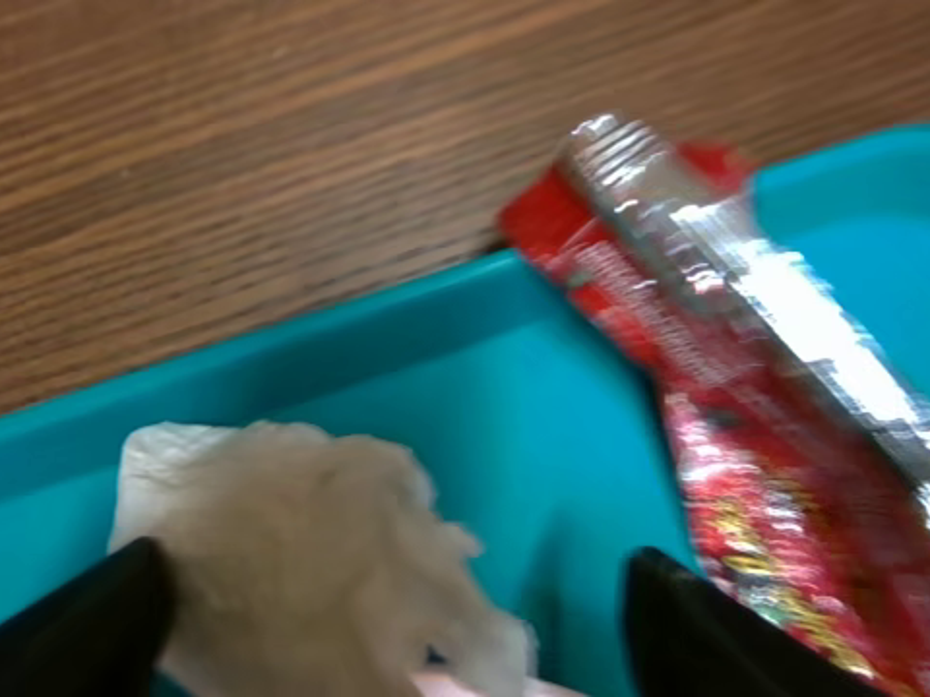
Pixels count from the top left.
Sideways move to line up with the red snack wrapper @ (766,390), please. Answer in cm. Right by 6.4cm
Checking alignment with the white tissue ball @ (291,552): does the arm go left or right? Left
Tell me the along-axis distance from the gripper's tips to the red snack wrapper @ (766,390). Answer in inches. Roughly 0.9in
